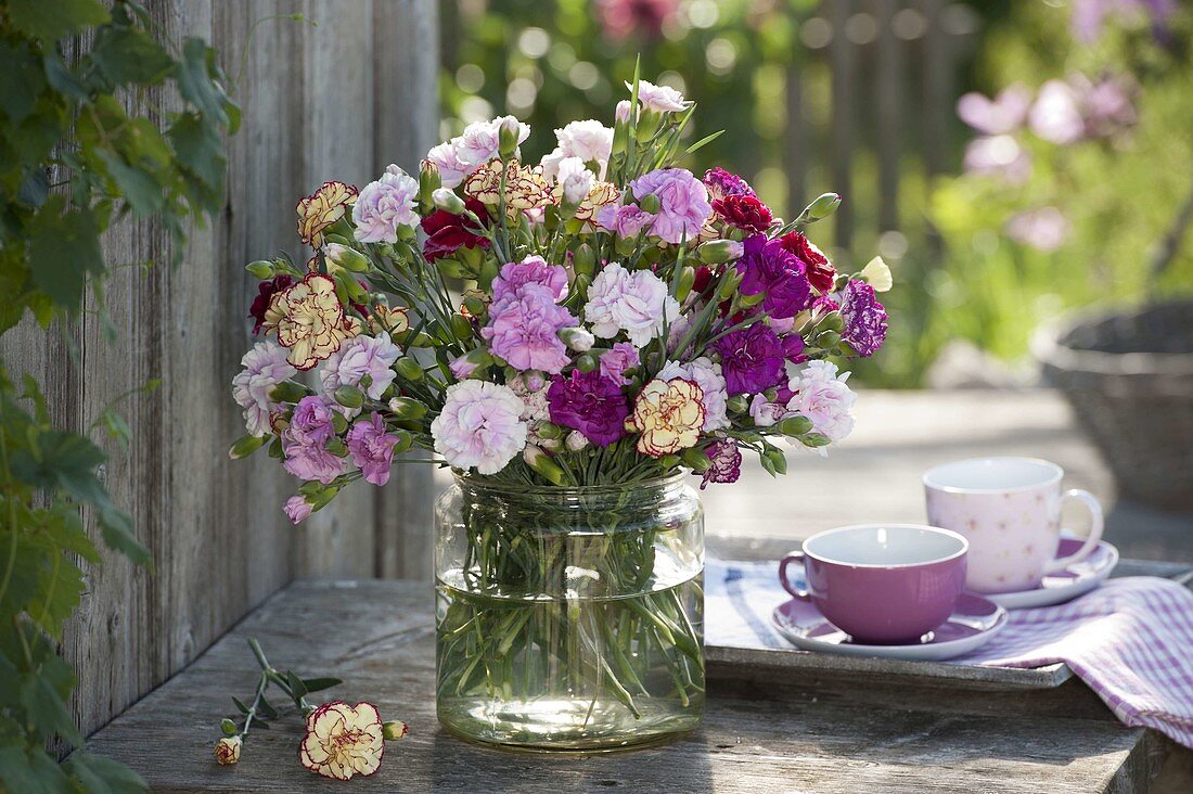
What would you say the width of the white polka dot cup is? Give it in cm.
Answer:
It's about 10 cm across.
Wider than 10 cm? I mean the clear glass jar.
Answer:
Yes
The white polka dot cup and the clear glass jar: which one is nearer to the camera?
Answer:
It looks like the clear glass jar is nearer.
